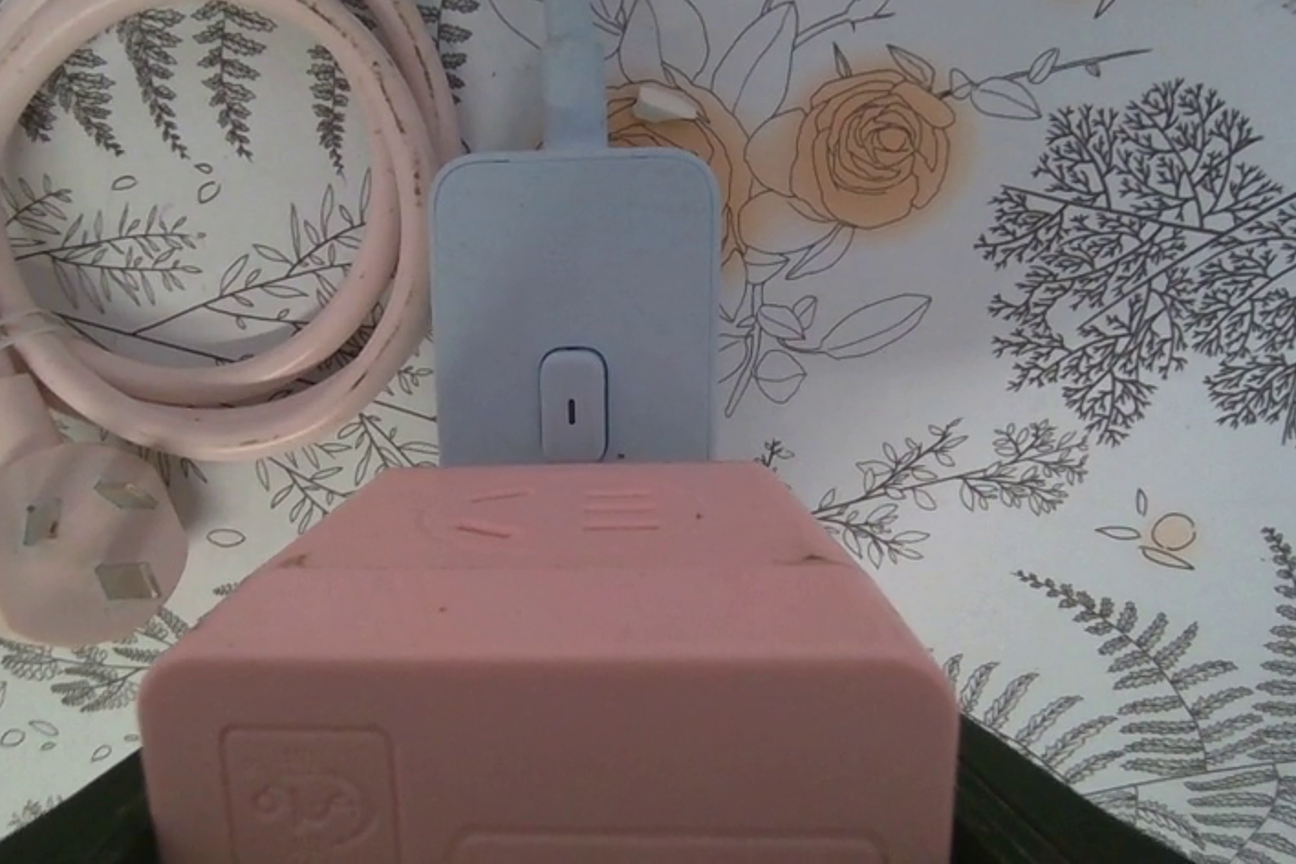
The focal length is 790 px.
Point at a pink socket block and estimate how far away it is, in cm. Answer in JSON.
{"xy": [570, 663], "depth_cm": 5.4}
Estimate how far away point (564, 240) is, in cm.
11.6
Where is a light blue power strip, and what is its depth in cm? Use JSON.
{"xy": [575, 224], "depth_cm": 11.6}
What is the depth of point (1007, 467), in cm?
14.4
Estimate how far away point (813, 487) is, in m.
0.148
